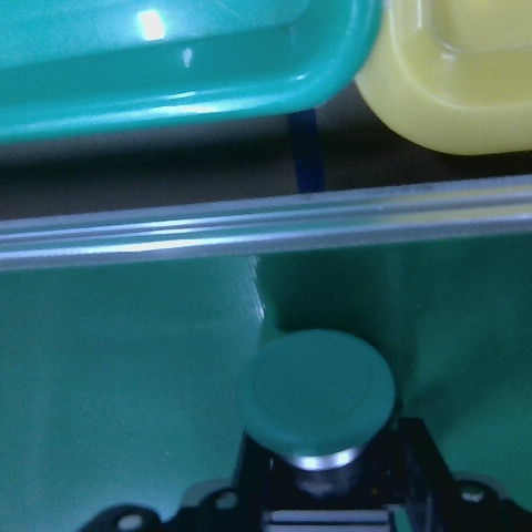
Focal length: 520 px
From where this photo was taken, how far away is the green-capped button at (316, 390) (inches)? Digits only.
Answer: 5.0
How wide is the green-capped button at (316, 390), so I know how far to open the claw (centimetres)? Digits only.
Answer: 3.8
